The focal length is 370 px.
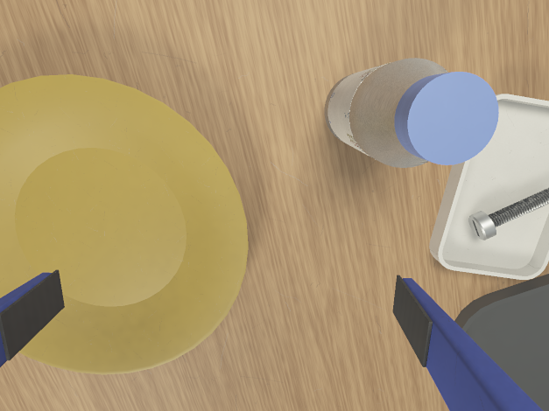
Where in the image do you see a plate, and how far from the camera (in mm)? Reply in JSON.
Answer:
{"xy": [113, 222], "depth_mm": 256}

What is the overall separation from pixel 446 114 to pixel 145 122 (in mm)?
173

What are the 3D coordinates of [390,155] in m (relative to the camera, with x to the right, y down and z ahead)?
(0.048, -0.021, 0.152)

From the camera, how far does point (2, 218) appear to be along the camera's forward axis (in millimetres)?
250

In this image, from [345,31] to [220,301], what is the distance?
19.5 cm

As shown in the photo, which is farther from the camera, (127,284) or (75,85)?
(127,284)

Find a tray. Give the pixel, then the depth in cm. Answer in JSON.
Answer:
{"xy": [497, 188], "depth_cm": 25.6}

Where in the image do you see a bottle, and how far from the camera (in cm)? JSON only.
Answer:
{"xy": [413, 113], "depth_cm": 12.0}

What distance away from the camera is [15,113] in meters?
0.221

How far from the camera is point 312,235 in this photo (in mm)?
266

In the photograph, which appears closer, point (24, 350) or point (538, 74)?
point (538, 74)

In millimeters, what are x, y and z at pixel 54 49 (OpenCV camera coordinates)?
(-136, -97, 228)

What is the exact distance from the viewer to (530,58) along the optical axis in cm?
23.5

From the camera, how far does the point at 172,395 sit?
302mm

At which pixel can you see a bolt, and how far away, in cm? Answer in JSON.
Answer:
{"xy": [509, 212], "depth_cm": 24.7}

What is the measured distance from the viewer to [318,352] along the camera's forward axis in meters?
0.294

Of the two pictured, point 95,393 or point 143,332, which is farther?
point 95,393

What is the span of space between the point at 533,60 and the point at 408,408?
0.921 feet

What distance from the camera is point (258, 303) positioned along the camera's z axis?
0.920 ft

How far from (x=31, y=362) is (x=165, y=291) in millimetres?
129

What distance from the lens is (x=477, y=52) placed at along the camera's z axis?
0.234m
